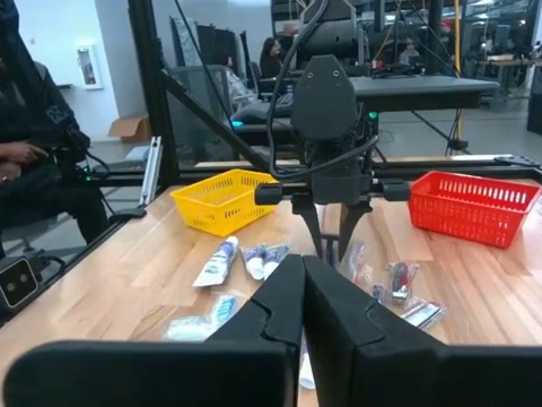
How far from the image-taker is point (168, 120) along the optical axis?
75.6 cm

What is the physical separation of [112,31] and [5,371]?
5.418m

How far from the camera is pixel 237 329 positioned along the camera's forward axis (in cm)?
6.2

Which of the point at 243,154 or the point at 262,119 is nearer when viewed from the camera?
the point at 243,154

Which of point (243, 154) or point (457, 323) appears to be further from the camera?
point (243, 154)

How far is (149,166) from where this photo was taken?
2.408ft

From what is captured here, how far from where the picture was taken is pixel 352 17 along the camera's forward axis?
395 millimetres

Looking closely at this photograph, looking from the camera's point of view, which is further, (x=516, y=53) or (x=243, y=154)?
(x=516, y=53)

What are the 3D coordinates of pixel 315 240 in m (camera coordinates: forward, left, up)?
(0.446, -0.055, -0.045)

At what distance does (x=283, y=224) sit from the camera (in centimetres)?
57.2

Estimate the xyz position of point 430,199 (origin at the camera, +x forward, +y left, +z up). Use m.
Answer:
(0.492, -0.217, 0.005)

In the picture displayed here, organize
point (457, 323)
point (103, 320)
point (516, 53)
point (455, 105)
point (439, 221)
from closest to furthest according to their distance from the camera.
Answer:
1. point (457, 323)
2. point (103, 320)
3. point (439, 221)
4. point (455, 105)
5. point (516, 53)

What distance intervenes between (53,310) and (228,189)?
34.1 centimetres

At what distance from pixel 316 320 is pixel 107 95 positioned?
18.692 feet

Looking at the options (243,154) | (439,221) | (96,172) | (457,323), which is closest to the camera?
(457,323)

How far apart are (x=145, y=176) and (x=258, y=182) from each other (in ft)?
0.793

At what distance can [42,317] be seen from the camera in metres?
0.391

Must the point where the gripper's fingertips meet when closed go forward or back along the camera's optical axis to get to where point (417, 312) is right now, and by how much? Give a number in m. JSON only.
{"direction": "forward", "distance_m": 0.238}

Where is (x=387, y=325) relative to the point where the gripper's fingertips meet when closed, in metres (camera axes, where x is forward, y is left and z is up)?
(-0.045, -0.009, -0.002)

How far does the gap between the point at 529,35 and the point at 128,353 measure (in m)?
5.103

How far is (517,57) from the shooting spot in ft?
12.832

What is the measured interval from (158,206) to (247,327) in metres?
0.661

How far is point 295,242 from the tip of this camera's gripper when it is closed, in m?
0.406

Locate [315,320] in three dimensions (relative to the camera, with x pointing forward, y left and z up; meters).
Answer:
(0.084, -0.010, -0.027)

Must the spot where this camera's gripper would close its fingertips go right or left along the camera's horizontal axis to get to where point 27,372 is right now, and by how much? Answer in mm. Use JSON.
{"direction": "left", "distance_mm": 35}

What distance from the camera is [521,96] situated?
4.595 metres

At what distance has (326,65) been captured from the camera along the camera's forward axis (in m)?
0.332
